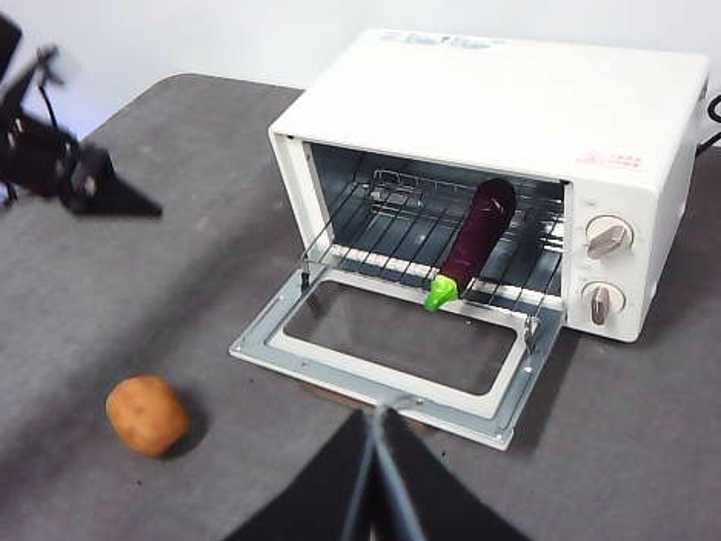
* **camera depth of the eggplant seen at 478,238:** 64 cm
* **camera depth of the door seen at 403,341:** 71 cm
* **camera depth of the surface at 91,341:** 78 cm
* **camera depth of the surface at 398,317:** 73 cm
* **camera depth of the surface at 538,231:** 71 cm
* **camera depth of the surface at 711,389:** 61 cm
